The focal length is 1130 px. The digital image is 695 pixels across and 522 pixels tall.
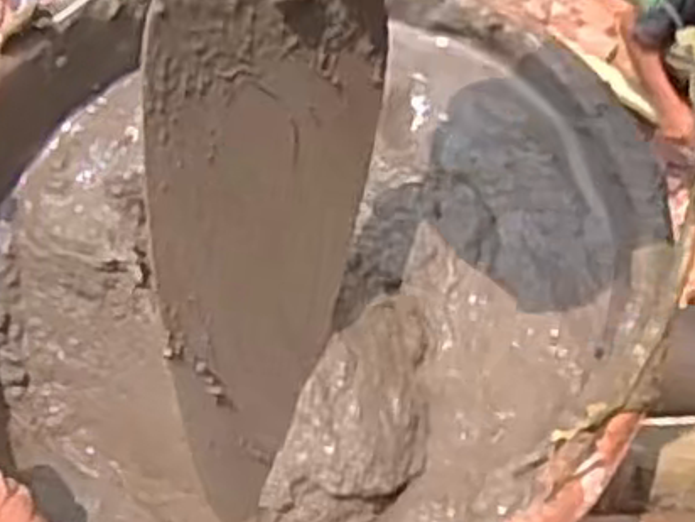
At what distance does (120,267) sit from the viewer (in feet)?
1.439

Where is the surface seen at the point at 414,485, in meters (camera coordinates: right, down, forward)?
(0.022, 0.073, 0.365)

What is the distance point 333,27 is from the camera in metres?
0.330

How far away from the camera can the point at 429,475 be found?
36.5cm

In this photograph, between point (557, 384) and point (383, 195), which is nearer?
point (557, 384)

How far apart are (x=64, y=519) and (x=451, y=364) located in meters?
0.159

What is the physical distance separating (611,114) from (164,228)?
18.8 cm

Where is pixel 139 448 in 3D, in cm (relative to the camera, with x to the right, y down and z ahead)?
(-8.4, 7.5, 44.7)

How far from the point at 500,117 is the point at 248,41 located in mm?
153

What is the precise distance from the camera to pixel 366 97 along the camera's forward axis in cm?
35.1

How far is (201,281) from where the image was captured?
311 mm

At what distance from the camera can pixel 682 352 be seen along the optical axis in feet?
1.931

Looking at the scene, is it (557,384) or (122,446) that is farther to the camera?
(122,446)

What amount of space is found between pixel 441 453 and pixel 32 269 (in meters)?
0.183

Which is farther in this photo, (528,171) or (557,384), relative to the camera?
(528,171)

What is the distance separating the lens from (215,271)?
314 millimetres

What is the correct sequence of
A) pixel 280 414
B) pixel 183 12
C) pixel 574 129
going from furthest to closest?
pixel 574 129 > pixel 280 414 > pixel 183 12

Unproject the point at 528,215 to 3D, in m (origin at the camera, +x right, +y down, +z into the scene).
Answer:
(0.066, -0.016, 0.419)

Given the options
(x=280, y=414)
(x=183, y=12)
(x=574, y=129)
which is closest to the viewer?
(x=183, y=12)

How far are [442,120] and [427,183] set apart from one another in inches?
1.04

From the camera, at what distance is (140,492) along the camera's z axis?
17.37 inches

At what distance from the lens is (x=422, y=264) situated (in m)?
0.420

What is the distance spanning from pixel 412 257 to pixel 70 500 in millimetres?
162
